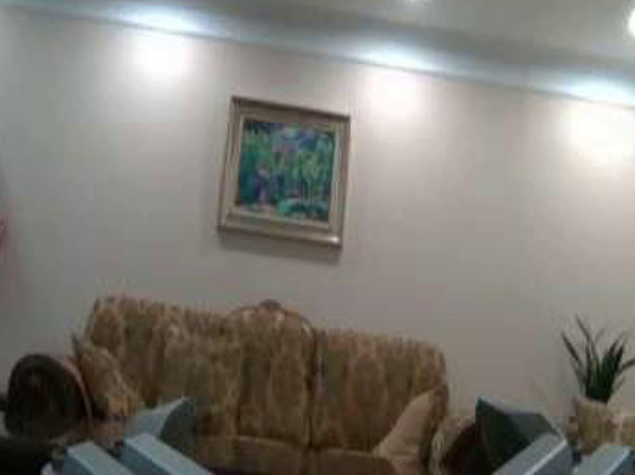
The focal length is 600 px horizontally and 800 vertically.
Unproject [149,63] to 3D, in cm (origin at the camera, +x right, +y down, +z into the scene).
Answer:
(-109.8, -85.4, 382.2)

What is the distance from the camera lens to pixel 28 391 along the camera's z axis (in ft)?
8.59

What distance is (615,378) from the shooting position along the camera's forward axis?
11.174ft

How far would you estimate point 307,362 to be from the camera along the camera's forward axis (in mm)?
3359

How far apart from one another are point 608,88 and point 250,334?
2732 millimetres

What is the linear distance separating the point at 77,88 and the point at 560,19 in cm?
308.9

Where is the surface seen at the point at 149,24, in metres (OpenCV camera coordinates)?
(-1.113, -1.057, 3.867)

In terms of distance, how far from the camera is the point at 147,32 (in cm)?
385.6

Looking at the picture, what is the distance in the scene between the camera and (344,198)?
3.79 meters

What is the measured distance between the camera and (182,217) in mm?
3698

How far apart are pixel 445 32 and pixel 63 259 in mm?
2692

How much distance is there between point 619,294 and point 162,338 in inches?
112.96

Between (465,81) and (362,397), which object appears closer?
(362,397)

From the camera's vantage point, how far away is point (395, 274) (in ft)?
12.33

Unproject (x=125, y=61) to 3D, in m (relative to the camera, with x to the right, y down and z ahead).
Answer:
(-1.253, -0.863, 3.812)

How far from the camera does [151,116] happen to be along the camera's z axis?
148.50 inches

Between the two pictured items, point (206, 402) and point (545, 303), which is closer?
point (206, 402)

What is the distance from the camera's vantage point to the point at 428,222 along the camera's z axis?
3.82 m

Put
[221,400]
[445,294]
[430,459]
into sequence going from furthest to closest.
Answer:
[445,294] > [221,400] > [430,459]

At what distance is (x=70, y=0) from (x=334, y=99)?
1.82 metres

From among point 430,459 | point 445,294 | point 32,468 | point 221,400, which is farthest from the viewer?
point 445,294

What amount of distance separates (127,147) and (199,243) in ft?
2.15
